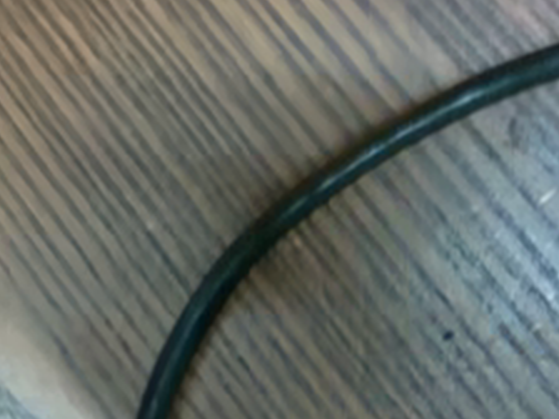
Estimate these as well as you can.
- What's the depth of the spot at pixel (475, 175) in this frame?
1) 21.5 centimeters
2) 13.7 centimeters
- 2) 13.7 centimeters
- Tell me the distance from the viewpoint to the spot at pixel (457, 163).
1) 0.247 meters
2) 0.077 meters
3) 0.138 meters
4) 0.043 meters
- 3) 0.138 meters
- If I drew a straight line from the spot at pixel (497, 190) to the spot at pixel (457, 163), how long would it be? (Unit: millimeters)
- 7 millimeters
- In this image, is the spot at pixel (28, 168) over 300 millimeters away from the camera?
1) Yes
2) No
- 2) No
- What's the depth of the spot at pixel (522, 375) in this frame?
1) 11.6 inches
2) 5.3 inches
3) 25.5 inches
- 2) 5.3 inches
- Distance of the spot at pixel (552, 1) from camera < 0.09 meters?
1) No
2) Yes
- 1) No
